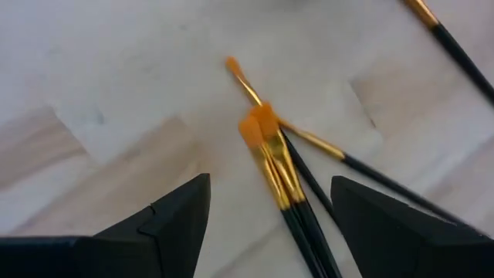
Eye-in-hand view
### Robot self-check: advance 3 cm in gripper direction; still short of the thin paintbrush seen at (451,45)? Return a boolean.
true

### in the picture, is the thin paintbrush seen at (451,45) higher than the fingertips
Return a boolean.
true

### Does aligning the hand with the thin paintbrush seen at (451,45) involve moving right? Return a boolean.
true

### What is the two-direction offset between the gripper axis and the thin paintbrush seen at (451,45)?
right: 11.8 cm, then up: 5.9 cm

